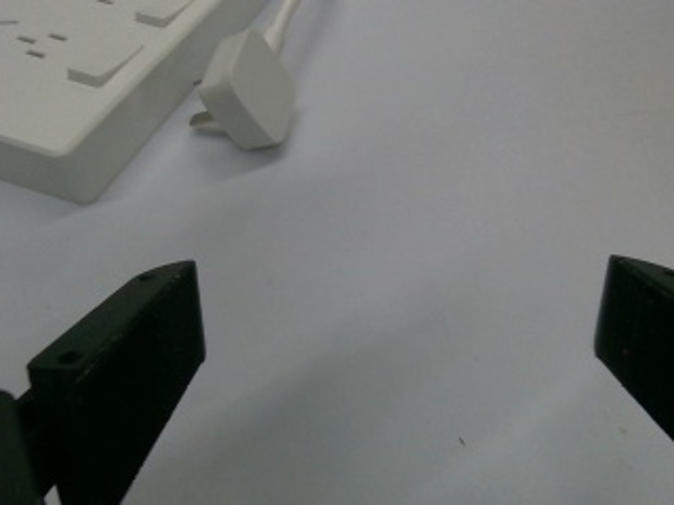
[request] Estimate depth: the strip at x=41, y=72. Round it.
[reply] It's about 0.17 m away.
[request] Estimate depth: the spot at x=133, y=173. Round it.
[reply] It's about 0.18 m away.
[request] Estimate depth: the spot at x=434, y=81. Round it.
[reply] It's about 0.23 m away.
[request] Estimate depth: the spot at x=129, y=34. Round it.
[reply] It's about 0.19 m away.
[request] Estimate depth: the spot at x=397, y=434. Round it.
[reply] It's about 0.13 m away.
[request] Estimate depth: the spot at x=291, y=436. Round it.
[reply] It's about 0.13 m away.
